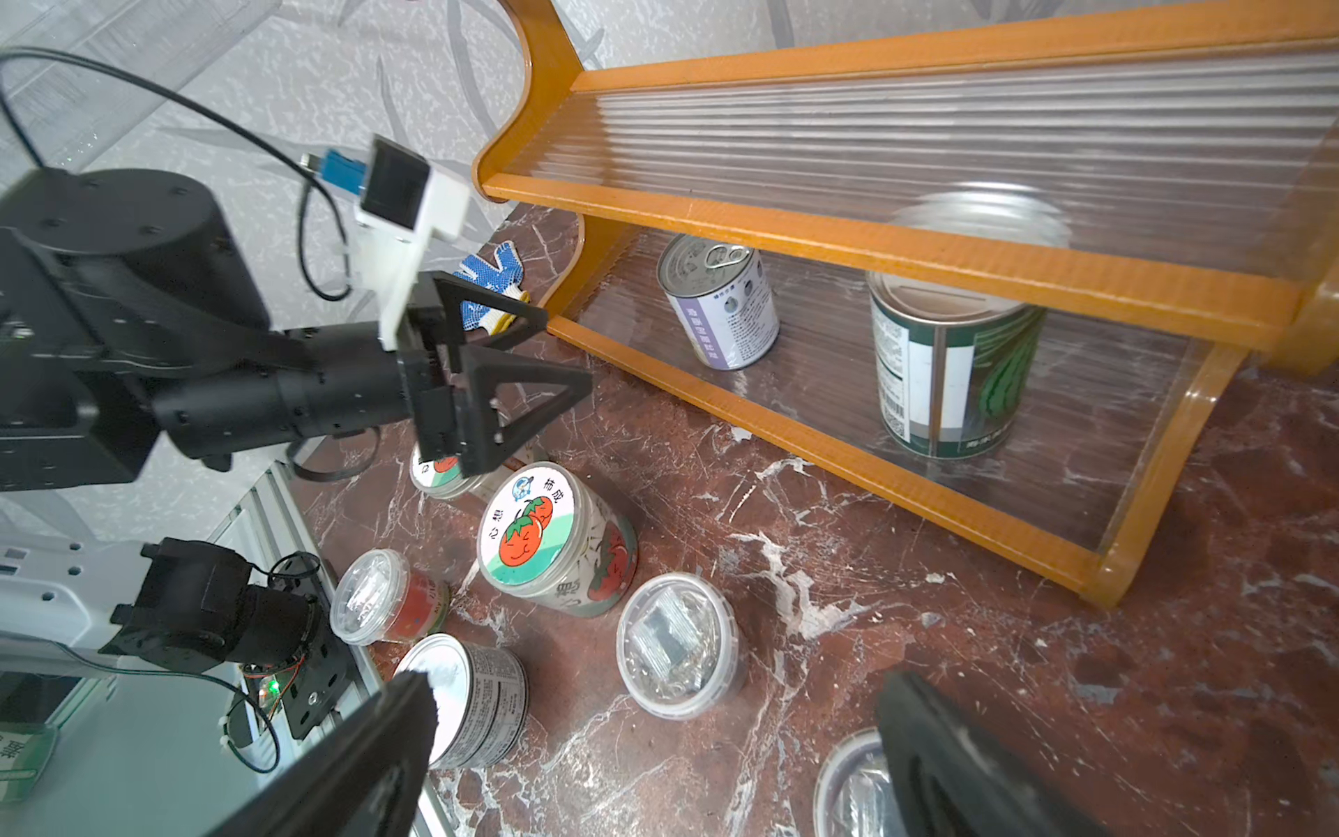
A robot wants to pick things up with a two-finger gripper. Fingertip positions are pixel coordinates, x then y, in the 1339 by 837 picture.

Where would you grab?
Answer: [[671, 739], [716, 571]]

